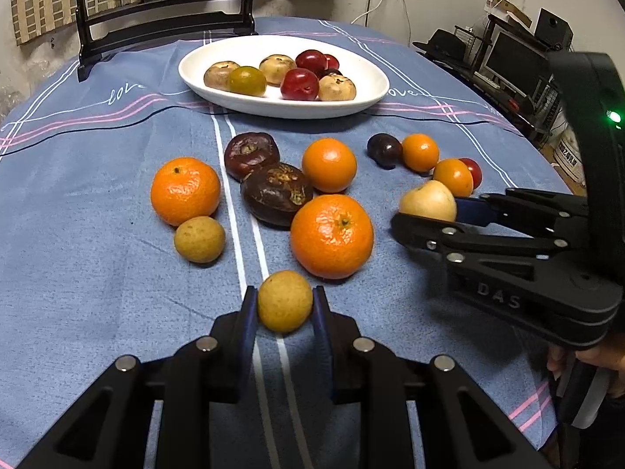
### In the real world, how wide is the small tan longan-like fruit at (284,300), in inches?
0.9in.

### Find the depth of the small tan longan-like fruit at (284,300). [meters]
0.108m.

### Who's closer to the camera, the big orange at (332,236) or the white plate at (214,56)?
The big orange.

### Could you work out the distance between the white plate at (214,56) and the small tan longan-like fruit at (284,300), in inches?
13.8in.

